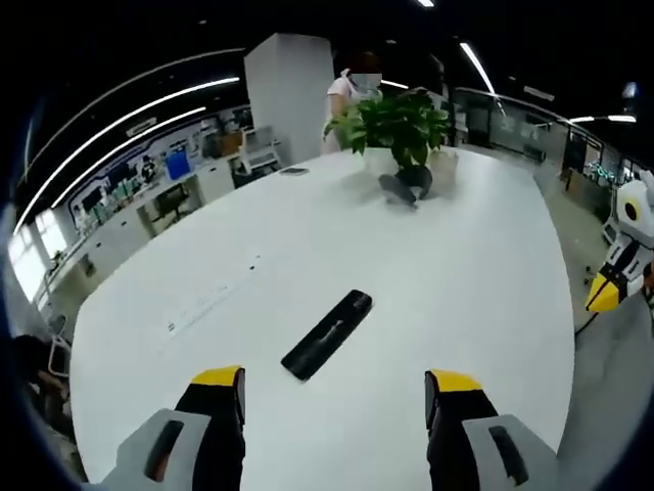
From where the camera stands, is the point at 392,81 or the remote control at 327,332 closer?
A) the remote control at 327,332 B) the point at 392,81
A
Looking at this photo, is the point at 243,354 or the point at 228,267 farther from where the picture was taken?
A) the point at 243,354 B) the point at 228,267
B
Estimate the camera's range to the point at 491,388.
A) 177 mm B) 272 mm C) 418 mm D) 115 mm
A
Work out which of the point at 429,120 and the point at 162,317 is closer to the camera.
A) the point at 162,317 B) the point at 429,120
A
